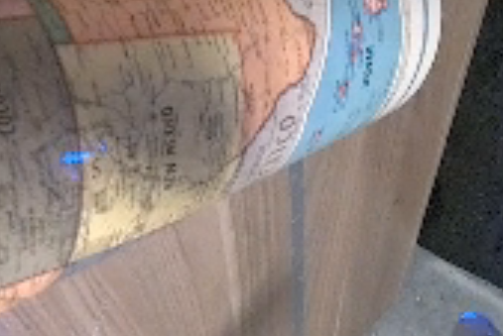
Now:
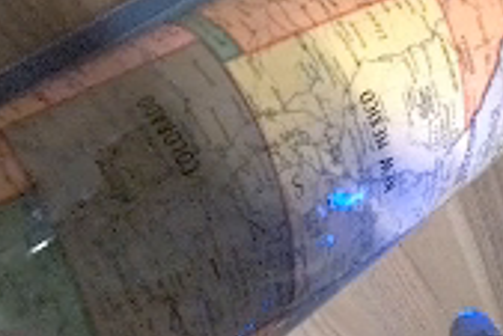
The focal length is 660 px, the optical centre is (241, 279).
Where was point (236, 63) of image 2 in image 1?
[65, 49]
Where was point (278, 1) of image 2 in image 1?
[112, 4]
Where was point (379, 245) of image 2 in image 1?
[151, 228]
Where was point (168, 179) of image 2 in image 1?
out of view
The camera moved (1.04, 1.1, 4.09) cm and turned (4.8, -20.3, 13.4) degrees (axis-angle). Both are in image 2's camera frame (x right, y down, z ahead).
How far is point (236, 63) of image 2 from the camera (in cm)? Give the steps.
In image 1: (65, 49)
Lens distortion: small, but non-square pixels can throw off triangulation
Depth ~ 18.0 cm
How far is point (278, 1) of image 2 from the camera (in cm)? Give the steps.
In image 1: (112, 4)
Lens distortion: small, but non-square pixels can throw off triangulation
Depth ~ 19.3 cm
